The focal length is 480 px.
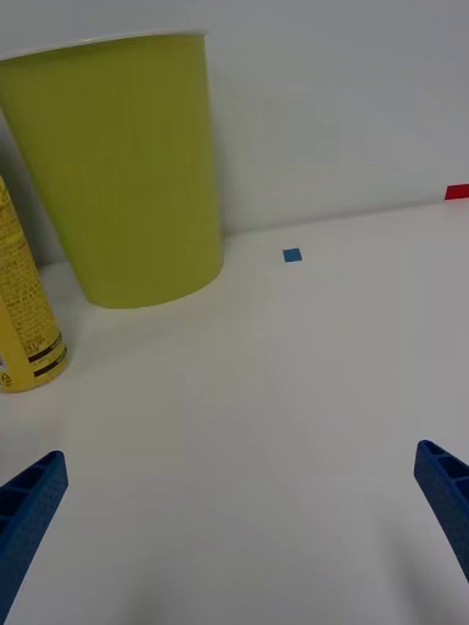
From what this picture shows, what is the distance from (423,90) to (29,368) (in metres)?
0.519

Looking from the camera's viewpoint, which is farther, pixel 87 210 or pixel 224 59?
pixel 224 59

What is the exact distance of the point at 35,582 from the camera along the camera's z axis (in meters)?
0.223

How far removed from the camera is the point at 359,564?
20.6 centimetres

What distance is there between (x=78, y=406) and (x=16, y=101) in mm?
248

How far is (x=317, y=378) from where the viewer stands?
0.329m

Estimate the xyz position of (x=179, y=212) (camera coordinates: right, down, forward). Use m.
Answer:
(-0.050, -0.092, 0.443)

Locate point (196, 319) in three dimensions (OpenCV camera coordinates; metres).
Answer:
(-0.034, 0.007, 0.434)

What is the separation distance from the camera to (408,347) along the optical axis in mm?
345

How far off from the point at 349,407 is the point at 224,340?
0.426 feet

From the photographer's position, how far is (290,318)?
0.410 metres

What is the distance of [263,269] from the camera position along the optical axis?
510 mm

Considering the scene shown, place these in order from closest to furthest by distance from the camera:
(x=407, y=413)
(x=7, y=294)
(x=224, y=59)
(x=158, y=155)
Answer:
1. (x=407, y=413)
2. (x=7, y=294)
3. (x=158, y=155)
4. (x=224, y=59)

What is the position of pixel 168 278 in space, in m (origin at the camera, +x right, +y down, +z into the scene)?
(-0.064, -0.033, 0.466)

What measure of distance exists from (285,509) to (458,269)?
0.307 metres

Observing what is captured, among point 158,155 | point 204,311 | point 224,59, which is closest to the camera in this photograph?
point 158,155

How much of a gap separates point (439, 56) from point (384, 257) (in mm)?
251

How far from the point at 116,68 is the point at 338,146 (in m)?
0.307

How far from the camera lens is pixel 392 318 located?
1.260 ft

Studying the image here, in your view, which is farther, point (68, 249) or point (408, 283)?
point (68, 249)

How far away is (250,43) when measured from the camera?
524 mm

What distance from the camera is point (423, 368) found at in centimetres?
32.1

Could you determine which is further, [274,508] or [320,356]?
[320,356]
